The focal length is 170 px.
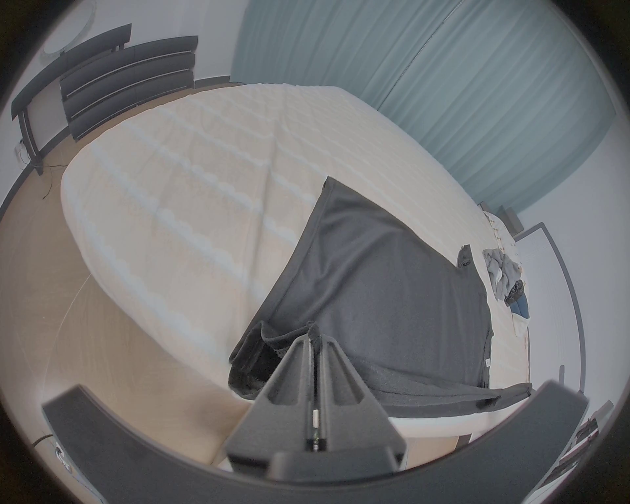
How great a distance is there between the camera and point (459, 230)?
48.8 centimetres

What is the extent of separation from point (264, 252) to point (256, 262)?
0.048 feet

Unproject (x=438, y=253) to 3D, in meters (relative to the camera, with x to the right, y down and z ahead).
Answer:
(0.281, 0.003, 0.330)

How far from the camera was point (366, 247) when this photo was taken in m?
0.25

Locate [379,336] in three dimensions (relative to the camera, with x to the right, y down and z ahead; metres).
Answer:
(0.083, 0.106, 0.193)

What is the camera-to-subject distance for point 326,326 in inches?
6.84

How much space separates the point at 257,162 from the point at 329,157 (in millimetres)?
160

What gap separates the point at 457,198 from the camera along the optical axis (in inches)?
27.37

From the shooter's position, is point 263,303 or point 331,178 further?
point 331,178

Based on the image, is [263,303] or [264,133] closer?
[263,303]

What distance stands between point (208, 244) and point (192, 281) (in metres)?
0.04

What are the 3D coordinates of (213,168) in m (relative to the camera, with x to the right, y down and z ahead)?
(-0.143, -0.120, 0.206)

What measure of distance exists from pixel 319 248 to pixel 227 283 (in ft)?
0.38

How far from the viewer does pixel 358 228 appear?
25.6 cm

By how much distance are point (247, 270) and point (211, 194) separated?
11.2 cm

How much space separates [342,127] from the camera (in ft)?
1.48

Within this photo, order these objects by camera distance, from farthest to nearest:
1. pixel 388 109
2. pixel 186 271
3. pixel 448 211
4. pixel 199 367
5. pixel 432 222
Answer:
pixel 388 109 > pixel 448 211 > pixel 432 222 > pixel 186 271 > pixel 199 367

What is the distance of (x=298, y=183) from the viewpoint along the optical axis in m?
0.26

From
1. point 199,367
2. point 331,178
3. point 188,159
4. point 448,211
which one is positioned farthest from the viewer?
point 448,211

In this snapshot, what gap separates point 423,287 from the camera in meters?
0.27

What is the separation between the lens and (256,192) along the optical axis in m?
0.22

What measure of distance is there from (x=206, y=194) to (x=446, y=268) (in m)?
0.47

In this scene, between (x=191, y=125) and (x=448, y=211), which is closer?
(x=191, y=125)
